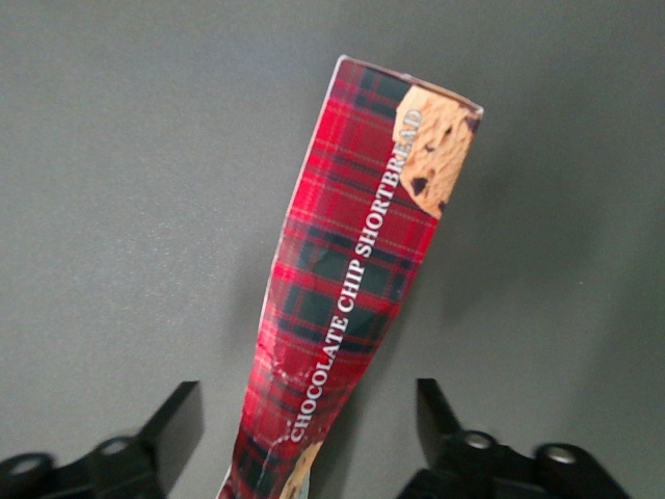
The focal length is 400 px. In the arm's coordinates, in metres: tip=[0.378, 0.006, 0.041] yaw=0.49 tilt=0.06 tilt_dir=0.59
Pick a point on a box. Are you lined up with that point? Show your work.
Box: pixel (349, 282)
Where the gripper would land: (305, 384)
Offset right in the picture ≈ 0.015 m
Offset up in the picture ≈ 0.050 m
Picture right, in the arm's axes = (cos(yaw), sin(yaw)) = (cos(0.49), sin(0.49)) = (0.882, 0.471)
Picture up, in the arm's axes = (-sin(yaw), cos(yaw)) = (-0.471, 0.882)
Move = offset right × picture right + offset up × picture up = 0.015 × (0.882, 0.471) + 0.050 × (-0.471, 0.882) = (-0.010, 0.051) m
Goal = tip + move = (0.378, 0.006) + (-0.010, 0.051) = (0.368, 0.057) m
Length of the move = √((-0.010)² + 0.051²) = 0.052 m
Lined up (within 0.02 m)? 0.052 ≥ 0.02, so no
